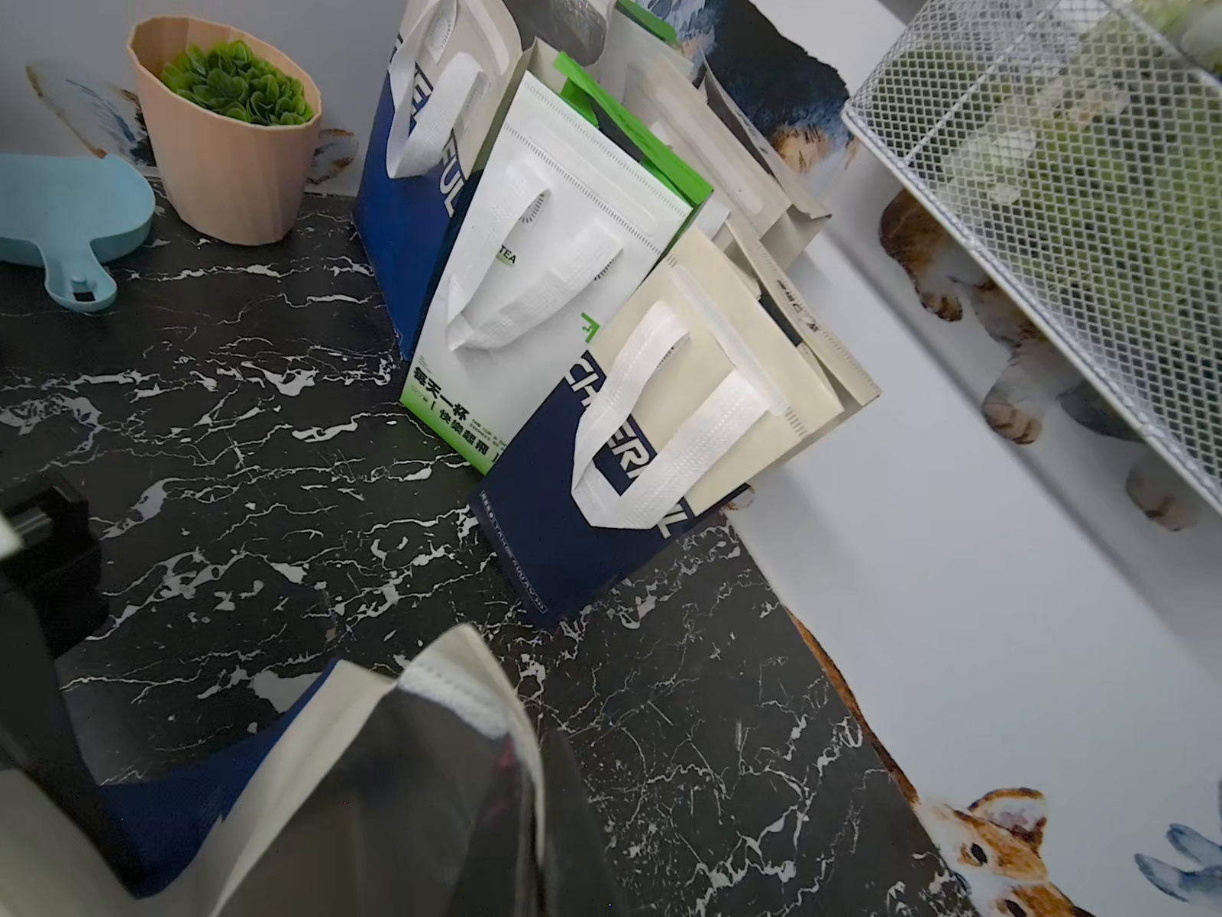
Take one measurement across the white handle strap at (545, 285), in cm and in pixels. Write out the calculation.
Real span ≈ 13.4 cm
Endpoints: (453, 350), (616, 236)
Span in the image = √((616 − 453)² + (350 − 236)²) = 199 px
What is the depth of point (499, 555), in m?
0.419
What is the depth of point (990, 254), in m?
0.319
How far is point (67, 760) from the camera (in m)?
0.135
